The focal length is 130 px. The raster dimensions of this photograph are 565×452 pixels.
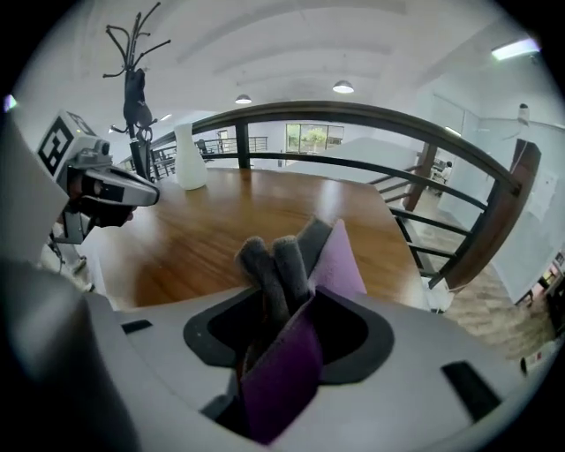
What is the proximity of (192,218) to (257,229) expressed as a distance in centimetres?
14.4

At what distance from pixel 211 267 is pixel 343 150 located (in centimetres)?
217.0

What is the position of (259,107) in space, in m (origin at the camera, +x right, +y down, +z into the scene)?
(-0.119, -0.518, 0.478)

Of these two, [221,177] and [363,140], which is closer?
[221,177]

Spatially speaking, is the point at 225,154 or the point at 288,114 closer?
the point at 288,114

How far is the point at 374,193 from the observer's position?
0.37 metres

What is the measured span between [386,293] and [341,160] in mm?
553

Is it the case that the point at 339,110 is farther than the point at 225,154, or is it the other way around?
the point at 225,154

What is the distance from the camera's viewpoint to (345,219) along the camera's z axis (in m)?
0.24

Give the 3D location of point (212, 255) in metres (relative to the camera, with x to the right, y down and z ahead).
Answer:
(-0.099, 0.043, 0.161)

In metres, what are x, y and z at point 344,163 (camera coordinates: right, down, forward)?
(0.252, -0.258, 0.525)

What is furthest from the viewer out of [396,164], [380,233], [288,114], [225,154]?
[396,164]

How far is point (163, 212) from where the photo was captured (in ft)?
0.85

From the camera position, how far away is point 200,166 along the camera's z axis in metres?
0.36

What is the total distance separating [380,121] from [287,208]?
19.78 inches

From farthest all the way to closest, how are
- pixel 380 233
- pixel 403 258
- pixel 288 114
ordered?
1. pixel 288 114
2. pixel 380 233
3. pixel 403 258

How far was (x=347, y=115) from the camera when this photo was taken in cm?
39.5

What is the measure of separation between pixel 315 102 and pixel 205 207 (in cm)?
53.9

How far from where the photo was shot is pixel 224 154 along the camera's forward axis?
71.7 cm

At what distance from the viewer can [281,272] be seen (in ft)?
0.32

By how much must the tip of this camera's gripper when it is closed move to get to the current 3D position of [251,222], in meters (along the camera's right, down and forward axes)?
(-0.055, -0.055, 0.123)

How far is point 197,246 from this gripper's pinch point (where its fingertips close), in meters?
0.14

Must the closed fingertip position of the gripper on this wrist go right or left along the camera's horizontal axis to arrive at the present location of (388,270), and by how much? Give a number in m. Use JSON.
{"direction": "right", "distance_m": 0.139}

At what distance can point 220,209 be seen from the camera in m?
0.27

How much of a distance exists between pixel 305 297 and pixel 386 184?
224.1 cm

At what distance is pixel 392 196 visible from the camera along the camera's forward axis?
5.627 ft
